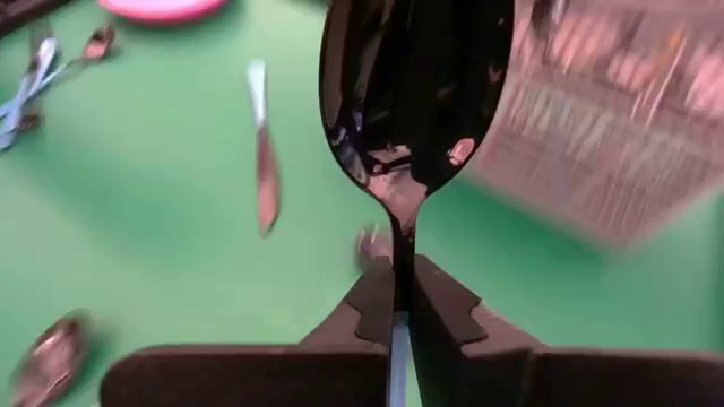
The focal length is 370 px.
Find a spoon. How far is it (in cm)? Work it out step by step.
Position in the image: (51, 363)
Endpoints: (30, 348), (76, 376)
Apparent size = sqrt((76 - 30)^2 + (376 - 348)^2) = 54 px
Physical size: about 3.8 cm
Depth = focal length * physical size / apparent size = 370 * 3.8 / 54 = 26.0 cm
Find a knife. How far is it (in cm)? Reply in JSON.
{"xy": [267, 164], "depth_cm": 37.5}
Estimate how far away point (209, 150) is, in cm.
38.2
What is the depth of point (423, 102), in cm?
9.0
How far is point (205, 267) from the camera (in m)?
0.311
